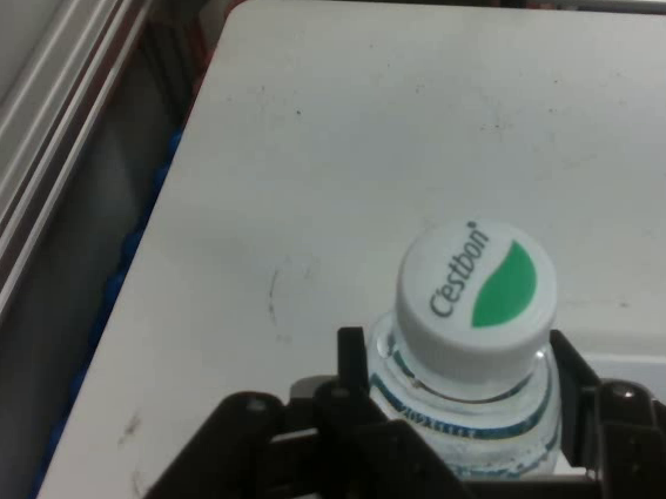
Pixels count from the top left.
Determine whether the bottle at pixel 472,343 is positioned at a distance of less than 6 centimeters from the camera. No.
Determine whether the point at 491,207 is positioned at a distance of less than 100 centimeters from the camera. Yes.
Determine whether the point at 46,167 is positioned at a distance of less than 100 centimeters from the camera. Yes.
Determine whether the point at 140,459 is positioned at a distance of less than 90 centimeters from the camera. Yes.
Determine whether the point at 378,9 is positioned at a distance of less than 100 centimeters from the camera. Yes.
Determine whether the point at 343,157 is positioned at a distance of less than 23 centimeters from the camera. No.
